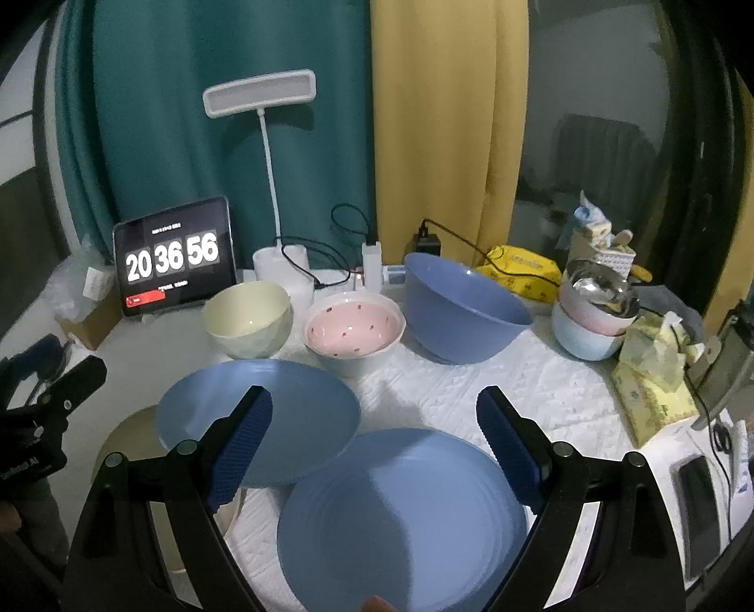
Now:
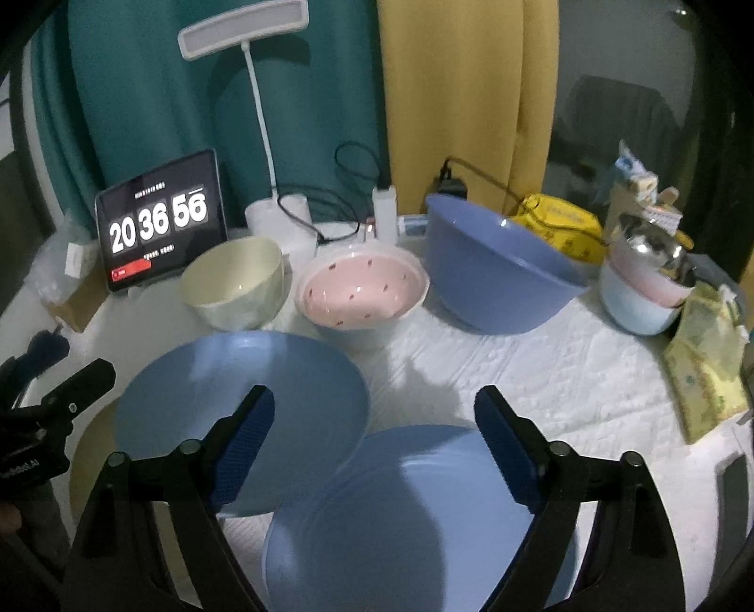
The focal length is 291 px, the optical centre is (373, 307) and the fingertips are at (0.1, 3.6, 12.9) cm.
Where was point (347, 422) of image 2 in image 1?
[343, 426]
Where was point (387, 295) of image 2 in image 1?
[373, 334]
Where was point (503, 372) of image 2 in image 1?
[465, 393]
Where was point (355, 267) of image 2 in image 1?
[347, 310]
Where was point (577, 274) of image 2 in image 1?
[529, 315]
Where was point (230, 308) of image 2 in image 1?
[246, 340]
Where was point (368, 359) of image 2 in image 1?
[358, 383]
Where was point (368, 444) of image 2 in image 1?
[357, 442]
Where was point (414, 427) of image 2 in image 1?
[395, 430]
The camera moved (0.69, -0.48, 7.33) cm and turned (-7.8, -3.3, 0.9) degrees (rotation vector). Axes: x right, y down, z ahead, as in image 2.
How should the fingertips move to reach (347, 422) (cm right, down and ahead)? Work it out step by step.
Same point in image 1: (343, 426)
Lens distortion: small
Without the rotation = (343, 426) rotated by (7.8, 3.3, -0.9) degrees = (362, 382)
Disparity in y = 382 - 422 = -40 px
Pixels from centre = 382 - 307 = 75 px
Depth = (focal length · move down - pixels from centre · move ahead) / disparity = (291 · (-0.48) - 75 · 7.33) / (-40) = (-139.68 - 549.75) / (-40) = -689.43 / (-40) = 17.2 cm
Right of the camera ≈ -1.6 cm
Down from the camera ≈ 7.3 cm
From the fingertips = (right, down, depth) - fingertips = (-1.6, 7.3, 17.2) - (0.1, 3.6, 12.9) = (-1.7, 3.7, 4.3) cm
Would closing now pinch that exact spot? no
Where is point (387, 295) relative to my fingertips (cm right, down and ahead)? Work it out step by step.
Same point in image 1: (373, 334)
Lens distortion: small
Without the rotation = (373, 334) rotated by (7.8, 3.3, -0.9) degrees = (390, 294)
Disparity in x = 390 - 387 = 3 px, too small to triangulate
Depth by eye ≈ 30.4 cm
Right of the camera = (x - centre x) · depth / focal length = (387 - 373) · 30.4 / 291 = 1.5 cm
Down from the camera = (y - centre y) · depth / focal length = (295 - 307) · 30.4 / 291 = -1.3 cm
From the fingertips = (right, down, depth) - fingertips = (1.5, -1.3, 30.4) - (0.1, 3.6, 12.9) = (1.4, -4.9, 17.5) cm
Would closing now pinch that exact spot? no
